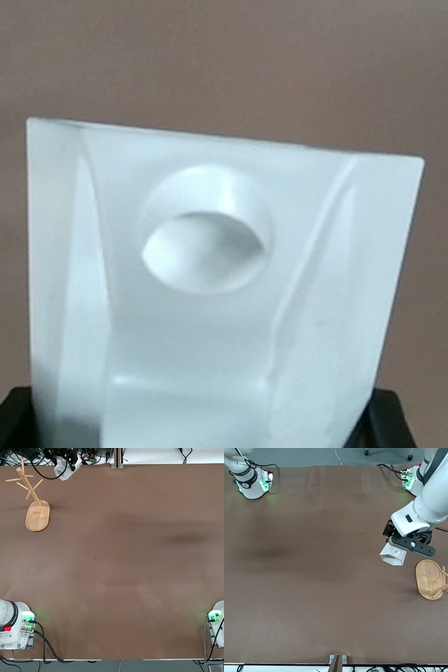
Figure out the depth difference between point (204,86) and the closer handle seen at (202,245)
A) 15.8 inches
B) 22.7 inches
-> A) 15.8 inches
Please estimate how far point (204,86) lies from the handle seen at (202,245).
A) 56.9 inches
B) 16.4 inches
C) 30.5 inches
D) 8.8 inches
-> B) 16.4 inches
Where along the depth axis is point (120,308), counting from the camera?
A) 1.0 inches
B) 2.1 inches
C) 10.0 inches
D) 4.6 inches
-> D) 4.6 inches
Along the viewing direction, how far away is point (77,435)?
A) 9.6 inches
B) 5.0 inches
C) 18.4 inches
-> B) 5.0 inches
What's the depth of point (32,219) in this frame?
A) 2.3 inches
B) 4.9 inches
C) 1.0 inches
D) 10.7 inches
-> B) 4.9 inches
Tell me the distance between the camera and point (287,254).
A) 4.6 inches
B) 6.7 inches
-> A) 4.6 inches
